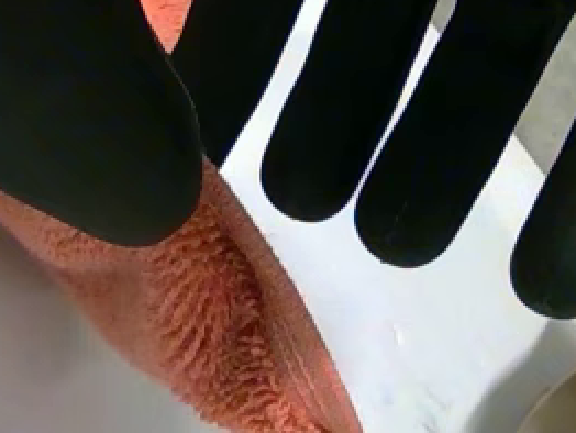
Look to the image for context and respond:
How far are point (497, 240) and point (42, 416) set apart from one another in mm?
326

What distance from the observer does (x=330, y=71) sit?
0.138 m

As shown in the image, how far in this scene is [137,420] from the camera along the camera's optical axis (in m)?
0.198

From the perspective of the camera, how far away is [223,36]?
0.136 m

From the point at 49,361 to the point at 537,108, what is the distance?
0.516 metres

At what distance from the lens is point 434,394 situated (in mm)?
307

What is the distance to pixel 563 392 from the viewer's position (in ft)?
0.891

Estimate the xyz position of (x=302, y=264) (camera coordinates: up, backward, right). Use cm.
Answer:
(-1.7, -29.4, 0.5)

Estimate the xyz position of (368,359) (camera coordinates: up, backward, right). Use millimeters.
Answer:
(-48, -289, 27)

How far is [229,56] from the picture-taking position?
0.448 feet

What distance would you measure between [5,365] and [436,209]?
0.328 feet

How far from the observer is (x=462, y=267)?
1.313ft

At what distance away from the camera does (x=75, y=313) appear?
204 millimetres

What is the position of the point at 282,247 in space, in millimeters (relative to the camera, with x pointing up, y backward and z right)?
(-11, -291, -2)

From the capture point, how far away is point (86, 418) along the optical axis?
0.617 feet
